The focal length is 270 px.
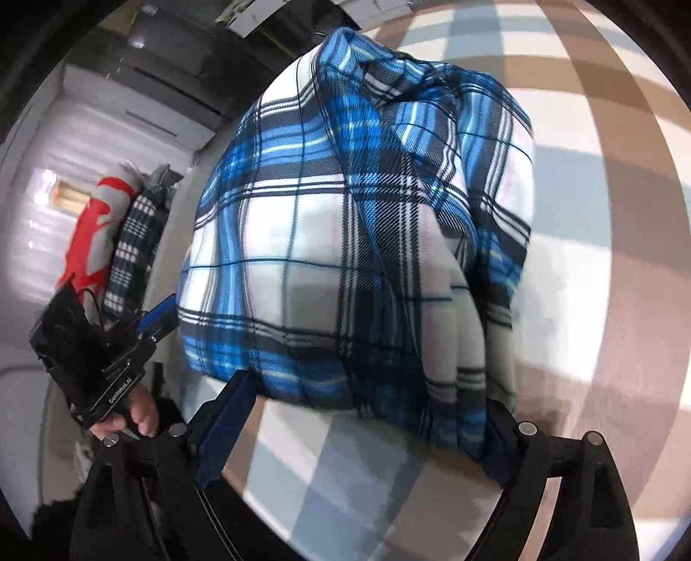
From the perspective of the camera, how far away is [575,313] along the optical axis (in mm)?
88

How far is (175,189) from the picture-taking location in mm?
403

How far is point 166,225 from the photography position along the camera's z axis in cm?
38.0

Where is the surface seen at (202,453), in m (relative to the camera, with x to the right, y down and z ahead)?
(-0.044, 0.045, 0.060)

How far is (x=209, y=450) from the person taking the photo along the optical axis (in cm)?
6.5

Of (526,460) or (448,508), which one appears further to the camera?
(448,508)

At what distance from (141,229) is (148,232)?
15 mm

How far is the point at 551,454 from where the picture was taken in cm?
5.2

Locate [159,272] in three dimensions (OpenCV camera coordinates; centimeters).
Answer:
(-32.4, -4.7, 36.2)

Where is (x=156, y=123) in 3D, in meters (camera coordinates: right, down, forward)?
(-1.795, -1.626, 1.535)

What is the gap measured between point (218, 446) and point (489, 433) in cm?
8.9

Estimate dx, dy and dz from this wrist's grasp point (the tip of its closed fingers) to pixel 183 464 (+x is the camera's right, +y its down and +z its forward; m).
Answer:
(-0.047, 0.007, -0.078)

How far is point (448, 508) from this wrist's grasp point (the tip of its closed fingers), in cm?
8.8

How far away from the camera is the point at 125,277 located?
0.317 meters

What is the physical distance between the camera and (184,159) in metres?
2.024

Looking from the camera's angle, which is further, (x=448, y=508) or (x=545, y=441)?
(x=448, y=508)

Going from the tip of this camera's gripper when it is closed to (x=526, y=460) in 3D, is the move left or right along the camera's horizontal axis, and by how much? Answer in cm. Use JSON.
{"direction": "right", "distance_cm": 4.6}

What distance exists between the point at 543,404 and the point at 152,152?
3004 mm

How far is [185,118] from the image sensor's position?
5.191 ft

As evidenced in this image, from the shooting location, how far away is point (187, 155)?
2019 mm

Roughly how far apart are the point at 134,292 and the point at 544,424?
0.522 metres

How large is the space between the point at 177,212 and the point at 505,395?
0.494m
